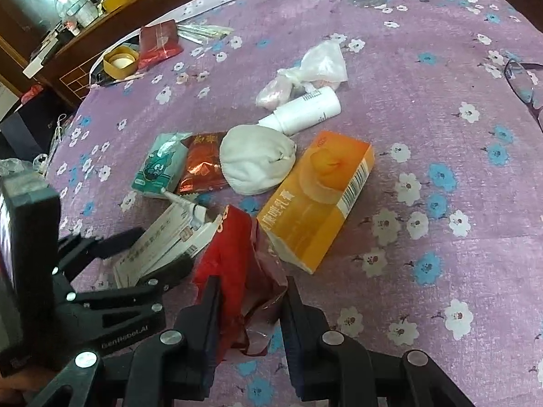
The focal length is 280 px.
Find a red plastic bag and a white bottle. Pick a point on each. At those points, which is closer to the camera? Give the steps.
Red plastic bag: pixel (238, 256), depth ~ 10.3 cm
White bottle: pixel (305, 109), depth ~ 24.5 cm
Comparison: 10.3 < 24.5
Closer: red plastic bag
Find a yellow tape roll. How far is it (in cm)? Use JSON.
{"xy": [121, 61], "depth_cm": 46.6}
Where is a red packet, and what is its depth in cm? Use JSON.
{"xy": [158, 42], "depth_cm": 46.0}
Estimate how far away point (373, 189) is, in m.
0.206
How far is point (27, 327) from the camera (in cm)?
11.4
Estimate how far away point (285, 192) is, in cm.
20.7
